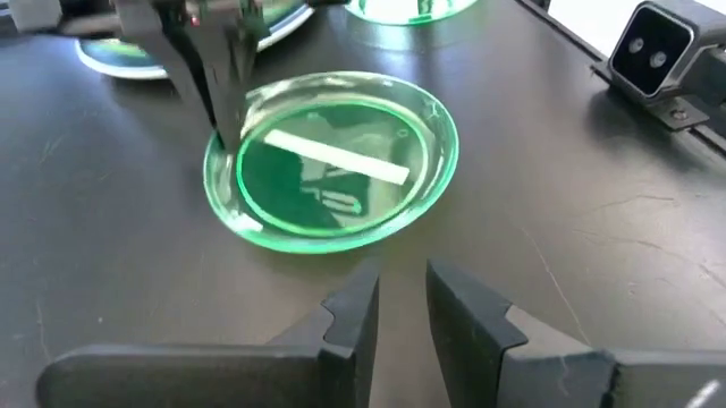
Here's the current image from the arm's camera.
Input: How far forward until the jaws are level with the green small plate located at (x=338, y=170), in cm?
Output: 12.9
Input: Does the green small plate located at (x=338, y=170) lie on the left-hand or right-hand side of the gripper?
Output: left
